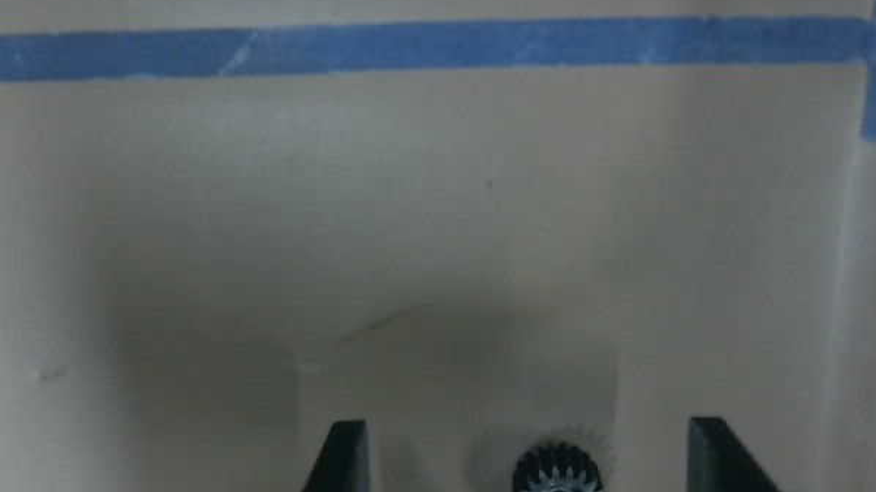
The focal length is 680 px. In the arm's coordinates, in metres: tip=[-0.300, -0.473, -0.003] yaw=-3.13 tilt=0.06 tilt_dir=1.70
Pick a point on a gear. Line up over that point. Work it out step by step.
Gear: pixel (558, 489)
Spot straight below the gripper: (524, 437)
Gap right in the image ≈ 0.008 m
Gap up in the image ≈ -0.010 m
Image right, in the arm's axes = (cos(yaw), sin(yaw)) = (cos(-3.13), sin(-3.13)) = (-1.000, -0.012)
Image up, in the arm's axes = (-sin(yaw), cos(yaw)) = (0.012, -1.000)
Move = gap right × image right + gap up × image up = 0.008 × (-1.000, -0.012) + (-0.010) × (0.012, -1.000) = (-0.008, 0.010) m
New position = tip + move = (-0.300, -0.473) + (-0.008, 0.010) = (-0.308, -0.463) m
Distance to move = √((-0.008)² + 0.010²) = 0.013 m
Lined up before the move (within 0.02 m)? 0.013 < 0.02, so yes
